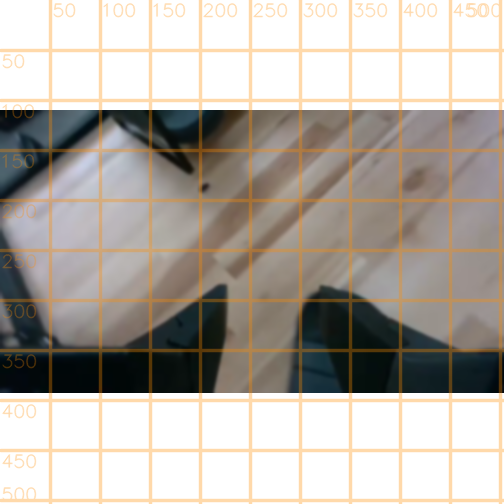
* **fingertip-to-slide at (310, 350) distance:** 16 cm.
